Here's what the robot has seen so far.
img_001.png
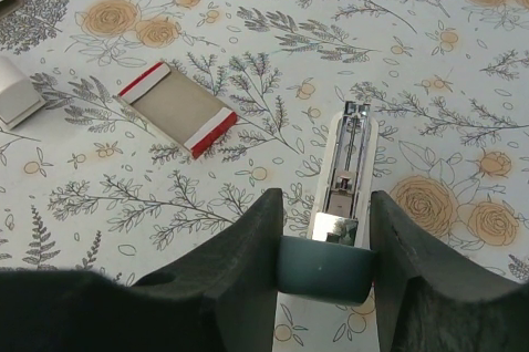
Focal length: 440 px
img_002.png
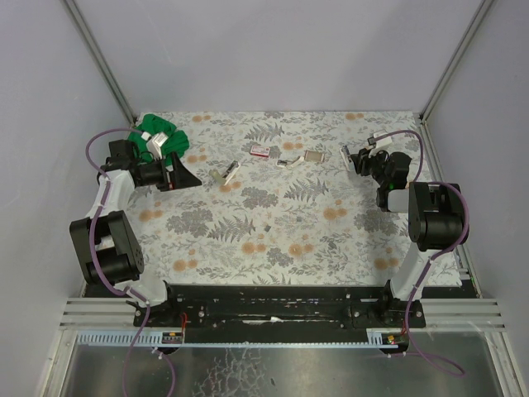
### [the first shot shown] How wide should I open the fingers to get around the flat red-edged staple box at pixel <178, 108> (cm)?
3.9

